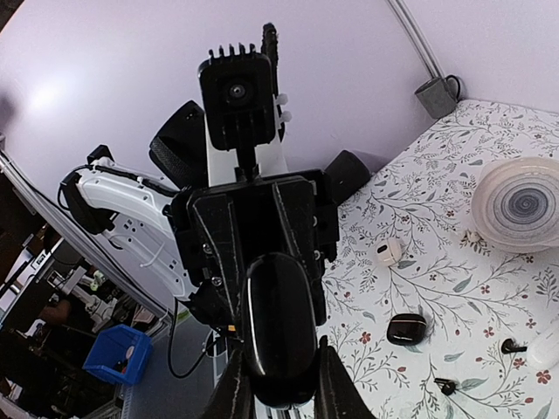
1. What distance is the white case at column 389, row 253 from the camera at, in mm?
It's roughly 461 mm from the lens.
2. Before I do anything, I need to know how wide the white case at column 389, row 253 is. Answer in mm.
It's about 41 mm across.
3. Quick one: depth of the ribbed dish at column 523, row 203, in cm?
34 cm from the camera.
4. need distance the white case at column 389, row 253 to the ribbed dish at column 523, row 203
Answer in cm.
Approximately 23 cm.
